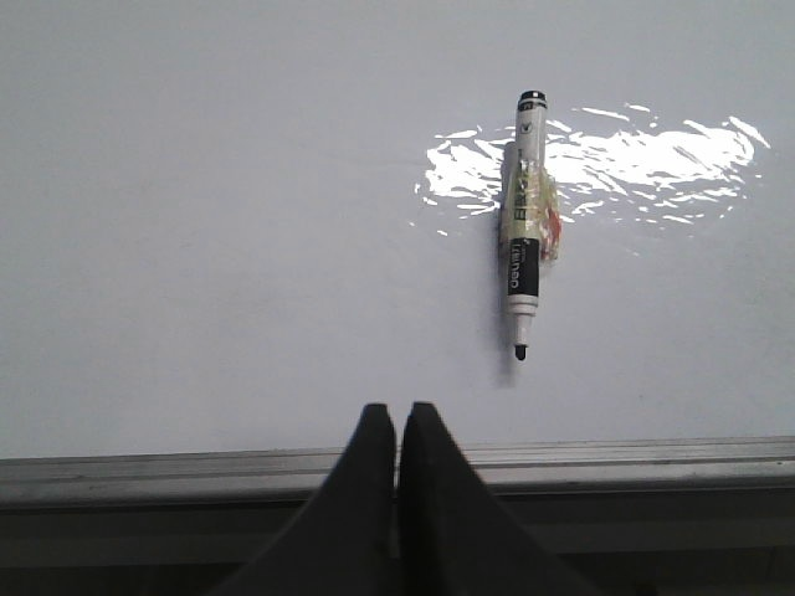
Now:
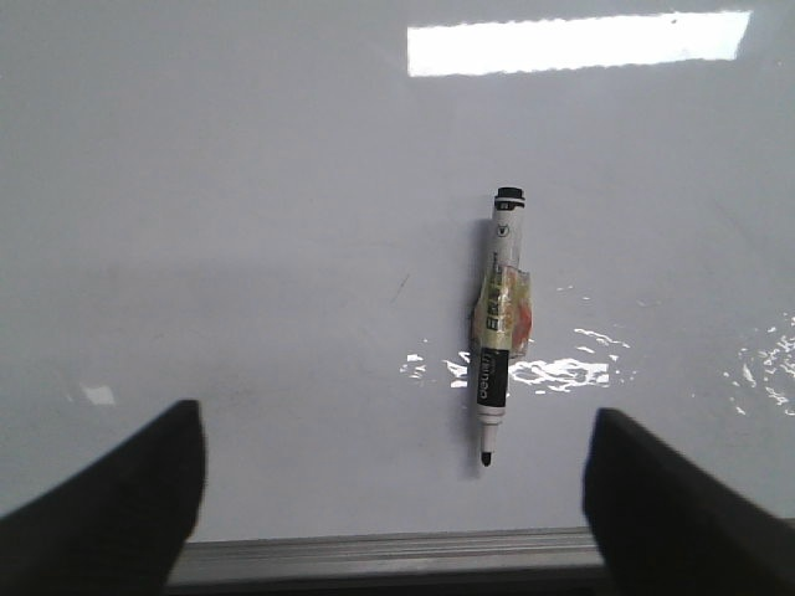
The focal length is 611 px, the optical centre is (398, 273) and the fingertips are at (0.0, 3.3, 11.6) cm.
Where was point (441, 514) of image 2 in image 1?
[474, 425]
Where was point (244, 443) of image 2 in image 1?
[265, 350]
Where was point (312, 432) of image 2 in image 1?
[335, 339]
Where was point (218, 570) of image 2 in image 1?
[228, 481]
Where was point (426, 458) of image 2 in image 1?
[456, 365]
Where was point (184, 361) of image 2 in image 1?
[208, 271]
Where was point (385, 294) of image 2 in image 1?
[409, 207]
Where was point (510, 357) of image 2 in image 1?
[541, 250]
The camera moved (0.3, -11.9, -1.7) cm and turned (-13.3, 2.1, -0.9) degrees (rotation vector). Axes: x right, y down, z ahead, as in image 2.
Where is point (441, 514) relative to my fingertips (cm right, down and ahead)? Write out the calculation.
In image 1: (474, 425)
Lens distortion: small
With the camera's turn undone = (474, 425) rotated by (13.3, -2.1, 0.9) degrees = (448, 281)
Parallax in y = 281 - 514 = -233 px
Pixels from centre = 281 - 273 = 8 px
Depth = (focal length * move down - pixels from centre * move ahead) / parallax = (611 * (-11.9) - 8 * (-1.7)) / (-233) = (-7270.9 - (-13.6)) / (-233) = -7257.3 / (-233) = 31.1 cm
Right of the camera = (x - centre x) * depth / focal length = (441 - 398) * 31.1 / 611 = 2.2 cm
Down from the camera = (y - centre y) * depth / focal length = (514 - 273) * 31.1 / 611 = 12.3 cm
Offset = (right, down, depth) - fingertips = (2.2, 12.3, 31.1) - (0.0, 3.3, 11.6) = (2.2, 9.0, 19.5) cm
Would the fingertips close on that exact spot? no
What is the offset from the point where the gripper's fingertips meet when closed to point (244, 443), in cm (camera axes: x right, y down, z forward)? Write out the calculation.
In image 1: (265, 350)
Lens distortion: small
With the camera's turn undone = (265, 350) rotated by (13.3, -2.1, 0.9) degrees = (241, 205)
Parallax in y = 205 - 443 = -238 px
Pixels from centre = 205 - 273 = -68 px
Depth = (focal length * move down - pixels from centre * move ahead) / parallax = (611 * (-11.9) - (-68) * (-1.7)) / (-238) = (-7270.9 - 115.6) / (-238) = -7386.5 / (-238) = 31.0 cm
Right of the camera = (x - centre x) * depth / focal length = (244 - 398) * 31.0 / 611 = -7.8 cm
Down from the camera = (y - centre y) * depth / focal length = (443 - 273) * 31.0 / 611 = 8.6 cm
Offset = (right, down, depth) - fingertips = (-7.8, 8.6, 31.0) - (0.0, 3.3, 11.6) = (-7.8, 5.3, 19.4) cm
Would the fingertips close on that exact spot? no
